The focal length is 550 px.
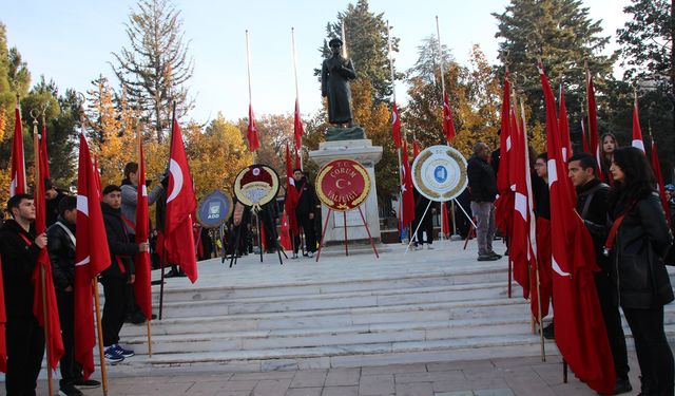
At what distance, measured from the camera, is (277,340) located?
612 centimetres

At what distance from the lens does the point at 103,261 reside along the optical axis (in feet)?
16.4

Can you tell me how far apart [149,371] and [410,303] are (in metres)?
3.06

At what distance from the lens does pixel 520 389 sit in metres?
4.54

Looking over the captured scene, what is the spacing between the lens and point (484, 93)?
28.6 m

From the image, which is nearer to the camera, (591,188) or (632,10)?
(591,188)

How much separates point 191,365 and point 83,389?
104 cm

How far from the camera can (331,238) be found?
1172 cm

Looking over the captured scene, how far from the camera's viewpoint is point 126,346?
20.4 feet

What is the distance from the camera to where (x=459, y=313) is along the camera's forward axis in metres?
6.34

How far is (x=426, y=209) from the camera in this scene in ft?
37.9

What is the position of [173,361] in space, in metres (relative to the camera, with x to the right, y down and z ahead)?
(-1.74, 1.74, 5.85)

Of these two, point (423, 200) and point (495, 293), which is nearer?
point (495, 293)

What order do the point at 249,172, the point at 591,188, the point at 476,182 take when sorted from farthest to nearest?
the point at 249,172 > the point at 476,182 > the point at 591,188

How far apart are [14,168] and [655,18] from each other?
103 feet

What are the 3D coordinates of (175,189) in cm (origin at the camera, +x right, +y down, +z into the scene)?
(-188, -10, 640)

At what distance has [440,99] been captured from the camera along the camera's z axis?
30375 millimetres

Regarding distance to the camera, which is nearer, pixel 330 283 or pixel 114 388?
pixel 114 388

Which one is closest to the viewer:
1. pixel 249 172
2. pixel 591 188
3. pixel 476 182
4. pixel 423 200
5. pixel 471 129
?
pixel 591 188

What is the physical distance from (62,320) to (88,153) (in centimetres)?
160

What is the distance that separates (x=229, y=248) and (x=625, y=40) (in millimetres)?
26366

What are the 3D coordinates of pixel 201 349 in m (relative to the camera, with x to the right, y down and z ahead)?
(-1.52, 1.69, 6.16)

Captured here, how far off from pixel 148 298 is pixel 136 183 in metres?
1.98
